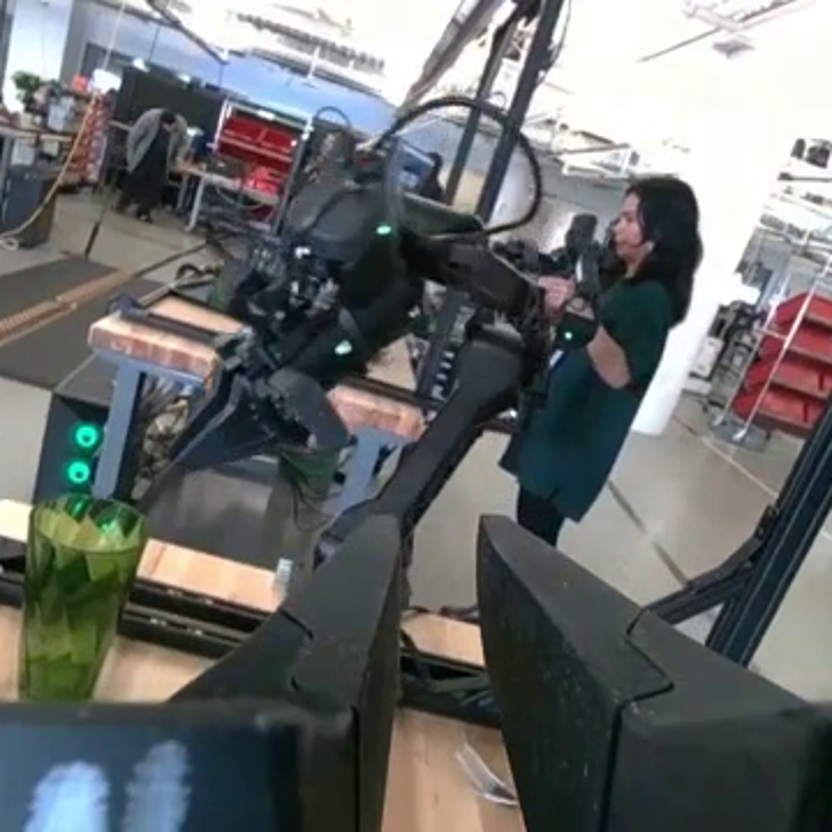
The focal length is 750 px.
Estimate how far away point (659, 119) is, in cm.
508.4
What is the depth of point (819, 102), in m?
4.818
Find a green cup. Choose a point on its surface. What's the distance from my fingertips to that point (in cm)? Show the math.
Where the fingertips would meet: pixel (446, 553), depth ≈ 11.0 cm
Green cup: pixel (86, 532), depth ≈ 58.3 cm
Forward = object depth − fingertip depth = 58.3 − 11.0 = 47.3 cm
Right of the fingertips ≈ -23.7 cm
Down from the fingertips ≈ 6.7 cm
Distance = √(forward² + right² + down²) = √(47.3² + (-23.7)² + 6.7²) = 53.3 cm
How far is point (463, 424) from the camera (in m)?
0.748
